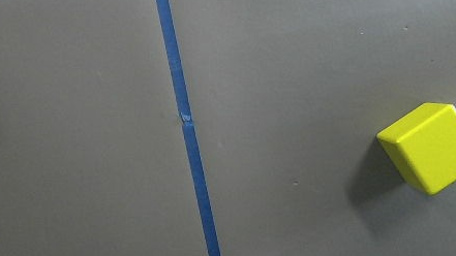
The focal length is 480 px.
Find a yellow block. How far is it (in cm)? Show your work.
Pixel: (430, 145)
Opposite edges: (409, 112), (454, 181)
Size in the image = √((454 − 409)² + (181 − 112)²) = 82 px
True size ≈ 6.2 cm
Depth = focal length × true size / size in the image = 480 × 6.2 / 82 = 36.3 cm
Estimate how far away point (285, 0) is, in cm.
38.5
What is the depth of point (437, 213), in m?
0.394
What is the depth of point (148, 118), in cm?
38.8
